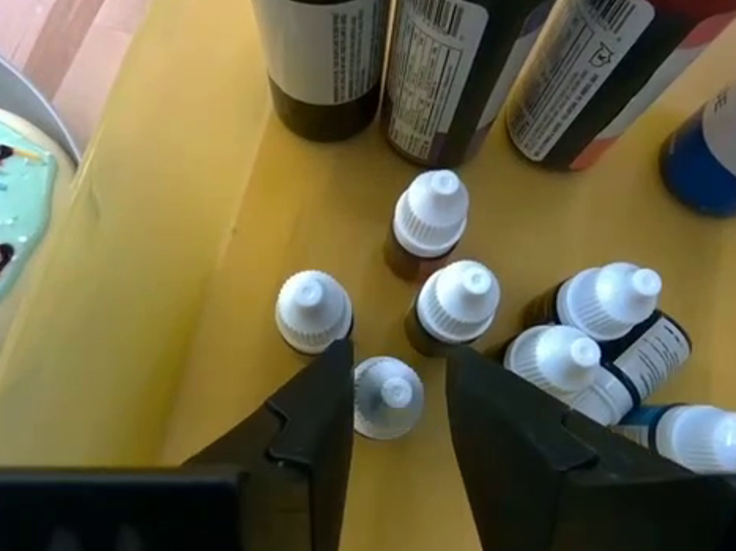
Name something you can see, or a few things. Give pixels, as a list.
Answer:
- small bottle (388, 395)

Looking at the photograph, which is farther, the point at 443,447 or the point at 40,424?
the point at 443,447

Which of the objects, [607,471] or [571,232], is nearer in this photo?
[607,471]

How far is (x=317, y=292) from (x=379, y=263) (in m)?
0.052

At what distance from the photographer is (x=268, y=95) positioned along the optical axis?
0.167m

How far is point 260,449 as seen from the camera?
6.2cm

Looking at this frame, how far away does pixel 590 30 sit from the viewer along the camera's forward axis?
116 mm

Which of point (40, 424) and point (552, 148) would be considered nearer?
point (40, 424)

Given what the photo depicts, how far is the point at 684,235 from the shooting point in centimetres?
16.3

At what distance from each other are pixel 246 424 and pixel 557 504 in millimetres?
41

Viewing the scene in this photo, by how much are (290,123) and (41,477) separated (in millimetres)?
139

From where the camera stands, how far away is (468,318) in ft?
0.367

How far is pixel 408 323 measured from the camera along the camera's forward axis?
0.465 feet

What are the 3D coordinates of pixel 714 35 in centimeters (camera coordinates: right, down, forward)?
(7.4, -5.1, 10.9)

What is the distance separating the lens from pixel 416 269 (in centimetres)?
14.1

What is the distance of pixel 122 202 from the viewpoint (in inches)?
3.91

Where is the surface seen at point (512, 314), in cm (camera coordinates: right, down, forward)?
(4.3, 1.2, 15.2)

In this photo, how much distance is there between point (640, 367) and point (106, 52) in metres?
0.190
